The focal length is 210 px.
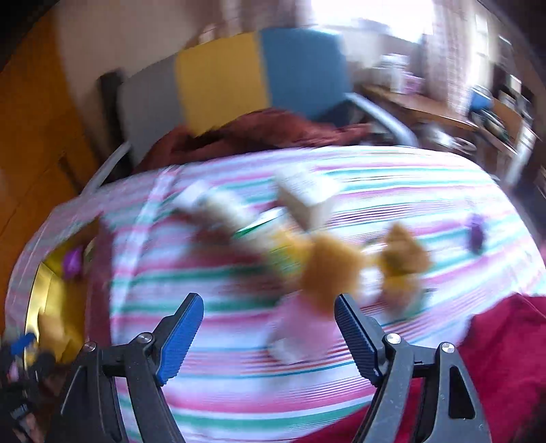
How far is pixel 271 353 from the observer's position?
0.630 ft

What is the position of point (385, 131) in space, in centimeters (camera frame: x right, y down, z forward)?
(39.9, -36.4, 56.5)

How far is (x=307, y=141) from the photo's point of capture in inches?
18.82

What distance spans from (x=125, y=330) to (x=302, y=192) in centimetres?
31.2

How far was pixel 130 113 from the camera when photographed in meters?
0.75

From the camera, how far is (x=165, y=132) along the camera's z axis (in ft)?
2.77

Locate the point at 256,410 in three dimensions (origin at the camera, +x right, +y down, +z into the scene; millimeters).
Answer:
(-12, 168, 152)

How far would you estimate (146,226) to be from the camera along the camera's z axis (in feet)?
1.15

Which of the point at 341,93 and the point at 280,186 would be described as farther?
the point at 341,93

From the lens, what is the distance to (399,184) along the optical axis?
0.34 m

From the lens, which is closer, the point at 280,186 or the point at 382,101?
the point at 280,186

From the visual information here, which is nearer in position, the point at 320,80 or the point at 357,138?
the point at 357,138

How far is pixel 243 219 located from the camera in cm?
26.8

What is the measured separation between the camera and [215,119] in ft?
2.70

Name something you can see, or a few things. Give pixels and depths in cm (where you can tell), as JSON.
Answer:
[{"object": "purple packet", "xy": [476, 232]}, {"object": "blurred sponges", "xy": [328, 273], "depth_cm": 17.0}]

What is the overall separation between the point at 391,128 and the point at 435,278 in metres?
0.54

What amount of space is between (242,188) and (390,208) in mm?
261

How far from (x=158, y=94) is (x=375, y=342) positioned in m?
1.12
